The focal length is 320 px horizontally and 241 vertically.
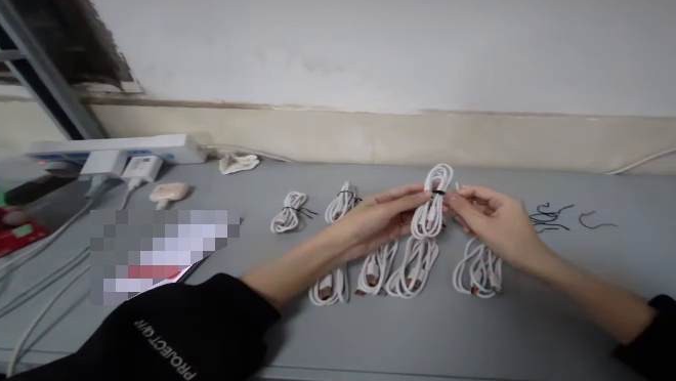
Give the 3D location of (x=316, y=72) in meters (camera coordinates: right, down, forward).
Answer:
(-0.030, -0.234, 0.474)

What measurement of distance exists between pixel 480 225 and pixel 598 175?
383mm

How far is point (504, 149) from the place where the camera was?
50.0 cm

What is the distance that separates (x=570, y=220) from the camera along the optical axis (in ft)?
1.286

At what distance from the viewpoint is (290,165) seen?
58.2 cm

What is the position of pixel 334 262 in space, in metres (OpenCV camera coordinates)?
(-0.001, 0.088, 0.317)

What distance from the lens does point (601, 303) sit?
23.1cm

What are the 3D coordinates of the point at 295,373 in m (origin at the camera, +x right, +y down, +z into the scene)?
(-0.030, 0.190, 0.282)

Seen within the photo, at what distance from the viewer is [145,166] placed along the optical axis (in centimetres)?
55.7

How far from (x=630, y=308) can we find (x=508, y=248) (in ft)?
0.324

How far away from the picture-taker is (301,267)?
29.9 centimetres

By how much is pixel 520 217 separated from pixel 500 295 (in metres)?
0.111

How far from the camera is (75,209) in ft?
1.621

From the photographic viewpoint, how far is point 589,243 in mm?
343

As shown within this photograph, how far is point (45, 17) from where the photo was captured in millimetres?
489

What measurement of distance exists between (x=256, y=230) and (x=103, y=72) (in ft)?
1.387
